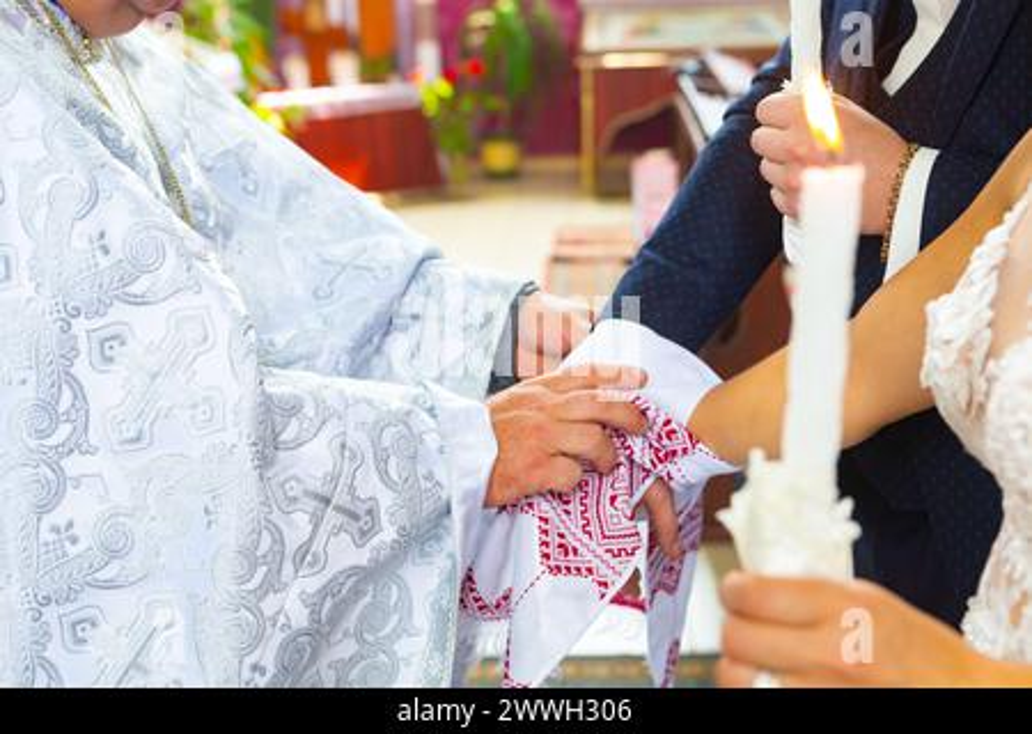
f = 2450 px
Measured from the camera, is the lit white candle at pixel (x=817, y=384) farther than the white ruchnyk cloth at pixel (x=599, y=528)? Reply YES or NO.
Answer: NO
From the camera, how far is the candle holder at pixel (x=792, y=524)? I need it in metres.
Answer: 1.429 m
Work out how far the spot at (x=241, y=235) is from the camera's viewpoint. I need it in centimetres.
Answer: 282.1 cm
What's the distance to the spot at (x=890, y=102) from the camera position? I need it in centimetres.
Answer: 253.0 cm
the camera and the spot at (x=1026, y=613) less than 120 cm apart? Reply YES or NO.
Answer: NO
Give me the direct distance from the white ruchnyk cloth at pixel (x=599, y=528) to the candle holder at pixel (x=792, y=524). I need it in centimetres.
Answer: 104.1 cm
